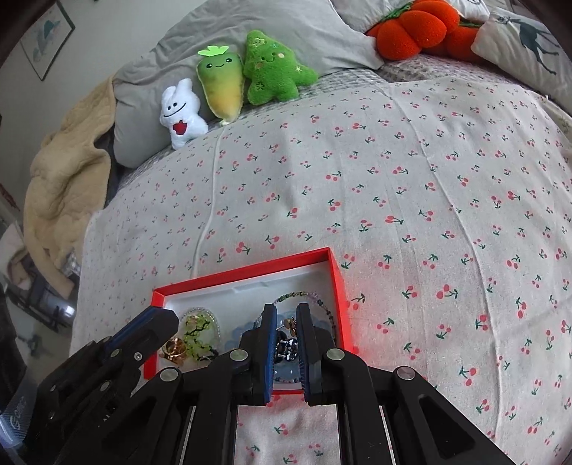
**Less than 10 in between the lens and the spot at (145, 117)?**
no

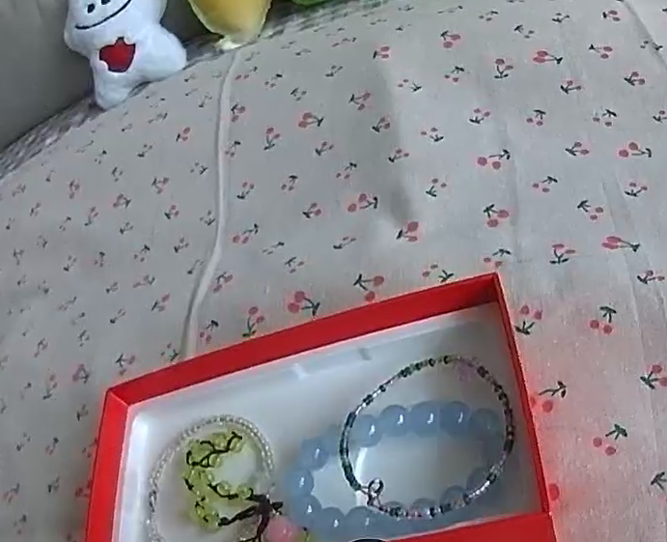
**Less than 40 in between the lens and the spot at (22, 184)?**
yes

